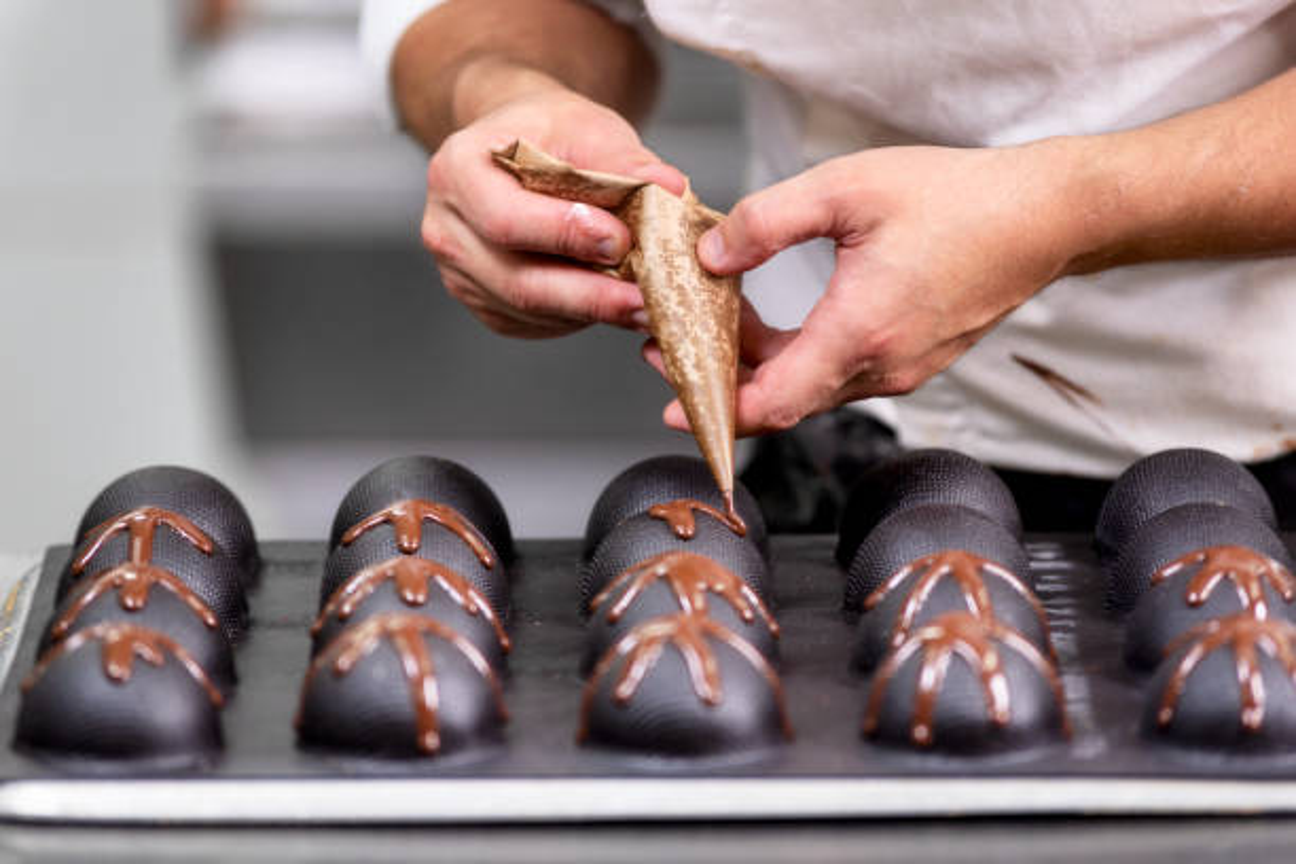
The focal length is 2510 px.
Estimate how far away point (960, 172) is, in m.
0.988
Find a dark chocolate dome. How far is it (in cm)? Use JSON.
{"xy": [117, 710], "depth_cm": 85.2}
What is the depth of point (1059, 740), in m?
0.864
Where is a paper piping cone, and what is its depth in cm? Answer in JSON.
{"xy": [668, 289], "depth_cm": 95.9}
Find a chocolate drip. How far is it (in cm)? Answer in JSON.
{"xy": [689, 651], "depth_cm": 86.4}
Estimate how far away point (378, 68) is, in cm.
126.4
